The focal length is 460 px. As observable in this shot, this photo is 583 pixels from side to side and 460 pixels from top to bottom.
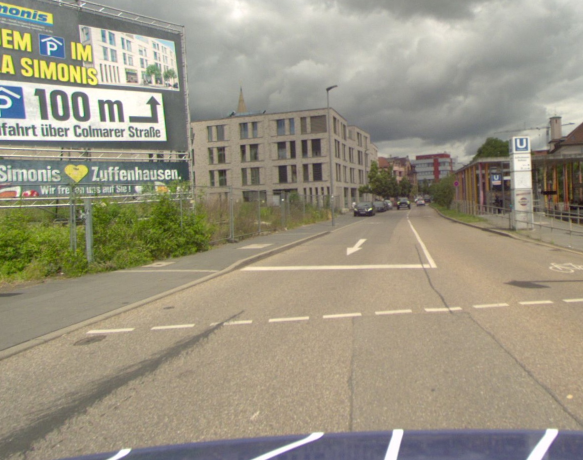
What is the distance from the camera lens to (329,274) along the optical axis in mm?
10445

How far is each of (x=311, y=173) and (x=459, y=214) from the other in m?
29.3

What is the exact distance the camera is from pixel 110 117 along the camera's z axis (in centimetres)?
1527

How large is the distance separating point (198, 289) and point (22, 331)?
285 centimetres

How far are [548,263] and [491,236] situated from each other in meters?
8.42

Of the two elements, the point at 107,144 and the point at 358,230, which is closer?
the point at 107,144

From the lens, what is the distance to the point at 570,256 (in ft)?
38.0

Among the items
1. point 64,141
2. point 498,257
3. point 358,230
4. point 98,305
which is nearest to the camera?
point 98,305

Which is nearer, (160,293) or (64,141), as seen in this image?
(160,293)

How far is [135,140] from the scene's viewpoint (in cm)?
1557

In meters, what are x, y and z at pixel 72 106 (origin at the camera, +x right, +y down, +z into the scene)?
(-5.95, -3.56, 14.63)

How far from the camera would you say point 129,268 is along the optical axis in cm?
1183

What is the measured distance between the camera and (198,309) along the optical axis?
25.9ft

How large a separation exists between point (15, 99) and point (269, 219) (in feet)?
42.4

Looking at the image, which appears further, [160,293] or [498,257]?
[498,257]

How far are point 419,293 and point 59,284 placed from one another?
7392 mm

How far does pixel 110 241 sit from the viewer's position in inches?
474

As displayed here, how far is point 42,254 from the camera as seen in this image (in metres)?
11.1

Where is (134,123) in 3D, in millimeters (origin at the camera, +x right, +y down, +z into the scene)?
(-4607, -3347, 15539)

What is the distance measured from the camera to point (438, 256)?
517 inches

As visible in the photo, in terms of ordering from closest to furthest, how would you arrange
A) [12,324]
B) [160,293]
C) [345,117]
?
[12,324] < [160,293] < [345,117]

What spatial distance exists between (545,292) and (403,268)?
3544 mm

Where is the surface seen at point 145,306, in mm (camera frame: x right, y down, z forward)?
(-2230, 1226, 8274)
